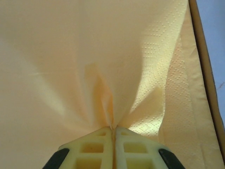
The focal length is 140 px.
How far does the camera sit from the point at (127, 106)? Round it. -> ~10 cm
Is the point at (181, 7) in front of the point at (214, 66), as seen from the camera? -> yes
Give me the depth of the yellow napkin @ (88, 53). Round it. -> ~11 cm
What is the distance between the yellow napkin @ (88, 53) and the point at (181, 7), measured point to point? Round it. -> ~7 cm
